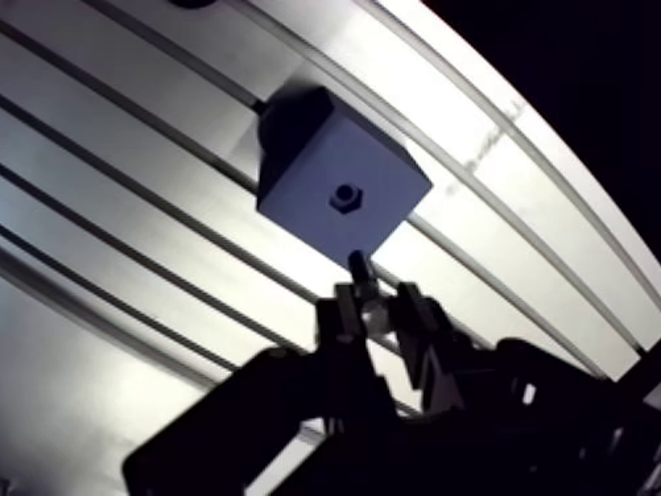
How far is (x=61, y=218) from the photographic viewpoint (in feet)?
1.148

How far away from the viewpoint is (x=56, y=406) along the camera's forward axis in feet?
1.405

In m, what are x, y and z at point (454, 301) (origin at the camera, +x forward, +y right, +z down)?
(0.417, 0.105, 0.045)

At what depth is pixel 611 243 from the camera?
1.355 feet

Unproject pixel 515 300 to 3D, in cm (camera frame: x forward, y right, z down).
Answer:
(43.2, 16.6, 4.6)

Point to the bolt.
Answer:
(360, 275)

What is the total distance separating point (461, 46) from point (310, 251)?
0.611 feet

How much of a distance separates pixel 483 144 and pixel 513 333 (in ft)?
0.608

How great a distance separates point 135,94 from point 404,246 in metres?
0.226

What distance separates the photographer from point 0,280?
1.165 feet

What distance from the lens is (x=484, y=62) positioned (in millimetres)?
325

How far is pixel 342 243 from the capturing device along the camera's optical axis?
0.301 meters

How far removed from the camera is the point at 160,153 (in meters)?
0.336

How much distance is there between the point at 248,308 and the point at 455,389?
0.307 metres

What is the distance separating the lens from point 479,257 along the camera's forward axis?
15.69 inches

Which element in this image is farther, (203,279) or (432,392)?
(203,279)

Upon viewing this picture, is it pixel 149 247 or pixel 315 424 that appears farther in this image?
pixel 315 424
